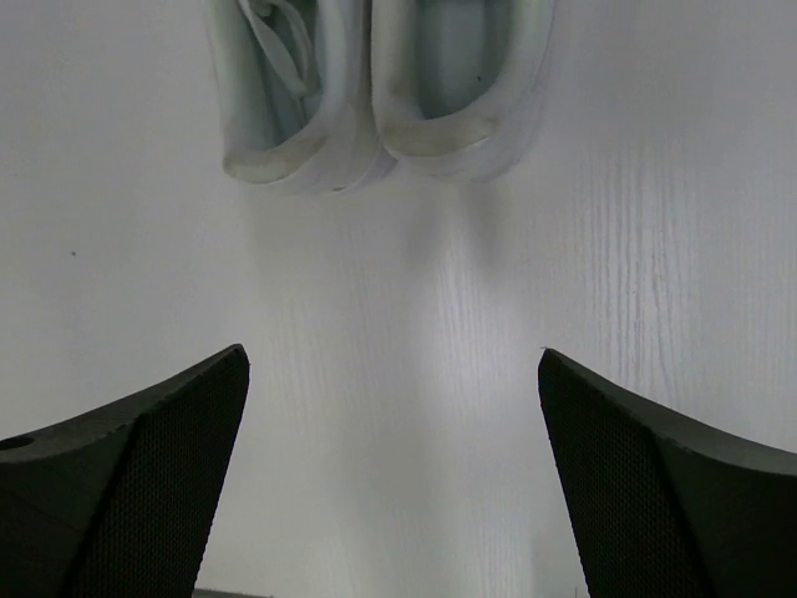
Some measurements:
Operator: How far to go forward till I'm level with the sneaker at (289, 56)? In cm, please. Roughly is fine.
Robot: 16 cm
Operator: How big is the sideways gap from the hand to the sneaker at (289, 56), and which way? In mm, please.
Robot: left: 52 mm
